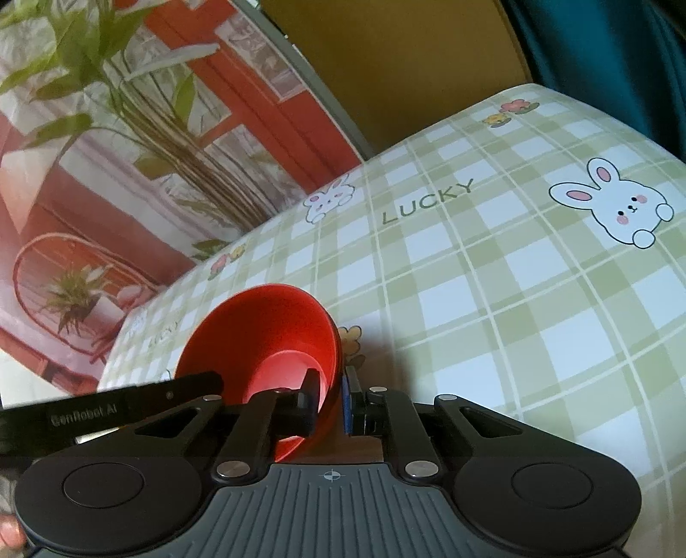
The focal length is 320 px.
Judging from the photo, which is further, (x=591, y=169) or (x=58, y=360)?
(x=58, y=360)

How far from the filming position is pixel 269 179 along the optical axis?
48.1cm

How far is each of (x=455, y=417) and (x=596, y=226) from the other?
0.182 m

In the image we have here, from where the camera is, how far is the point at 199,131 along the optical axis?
40.6cm

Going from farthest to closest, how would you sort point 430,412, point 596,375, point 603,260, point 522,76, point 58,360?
point 58,360, point 522,76, point 603,260, point 596,375, point 430,412

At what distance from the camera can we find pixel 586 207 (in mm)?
165

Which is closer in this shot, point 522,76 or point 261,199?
point 522,76

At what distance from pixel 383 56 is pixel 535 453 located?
0.500m

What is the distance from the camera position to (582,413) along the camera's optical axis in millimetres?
112

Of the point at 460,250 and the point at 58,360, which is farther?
the point at 58,360

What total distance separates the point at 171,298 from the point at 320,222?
33.4cm

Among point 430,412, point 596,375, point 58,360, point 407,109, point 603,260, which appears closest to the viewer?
point 430,412

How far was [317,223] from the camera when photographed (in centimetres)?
37.0

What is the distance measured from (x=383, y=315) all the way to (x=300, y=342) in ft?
0.205

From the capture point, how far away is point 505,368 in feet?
0.503

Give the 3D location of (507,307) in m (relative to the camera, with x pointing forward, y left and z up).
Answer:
(0.172, -0.107, -0.005)

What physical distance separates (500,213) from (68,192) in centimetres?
66.6

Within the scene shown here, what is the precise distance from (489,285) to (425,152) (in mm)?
217

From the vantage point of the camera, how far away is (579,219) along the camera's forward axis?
165mm

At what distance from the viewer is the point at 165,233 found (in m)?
0.552

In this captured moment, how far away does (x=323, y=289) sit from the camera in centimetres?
28.9

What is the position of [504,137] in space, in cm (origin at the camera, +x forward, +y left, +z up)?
(26.4, -18.1, 16.8)

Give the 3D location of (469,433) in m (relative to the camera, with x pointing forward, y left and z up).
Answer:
(0.066, -0.033, -0.032)
